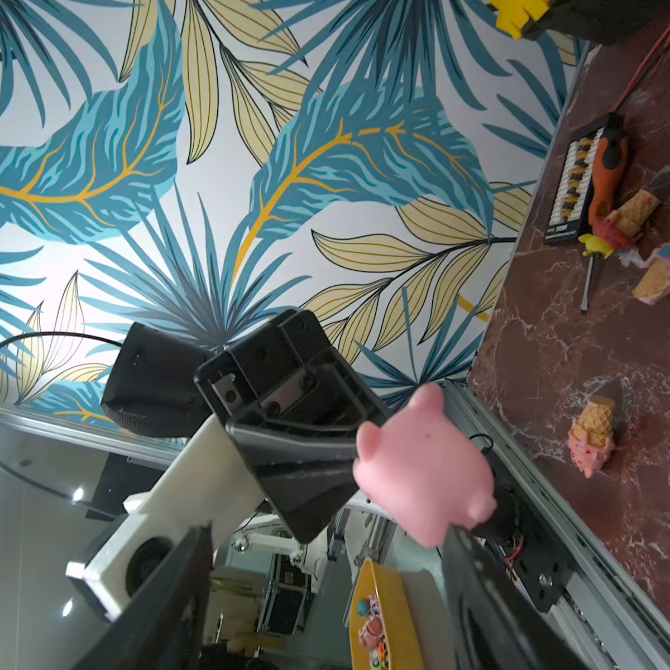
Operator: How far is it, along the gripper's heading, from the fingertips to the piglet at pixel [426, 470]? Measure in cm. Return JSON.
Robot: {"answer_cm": 1.5}
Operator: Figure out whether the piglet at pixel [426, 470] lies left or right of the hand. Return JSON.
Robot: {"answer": "right"}
